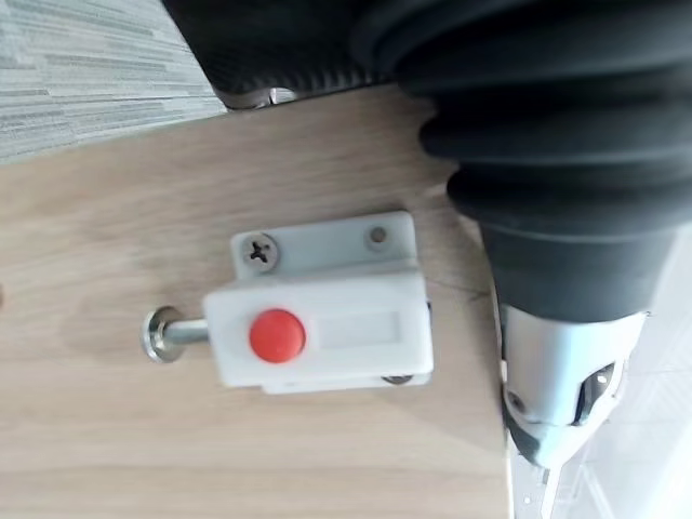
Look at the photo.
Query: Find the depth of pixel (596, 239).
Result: 6.4 centimeters
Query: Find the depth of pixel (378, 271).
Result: 7.9 centimeters
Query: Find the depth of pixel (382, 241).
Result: 9.2 centimeters
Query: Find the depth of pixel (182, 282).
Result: 10.6 centimeters
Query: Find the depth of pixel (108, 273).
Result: 10.8 centimeters
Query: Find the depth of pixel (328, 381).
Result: 8.3 centimeters
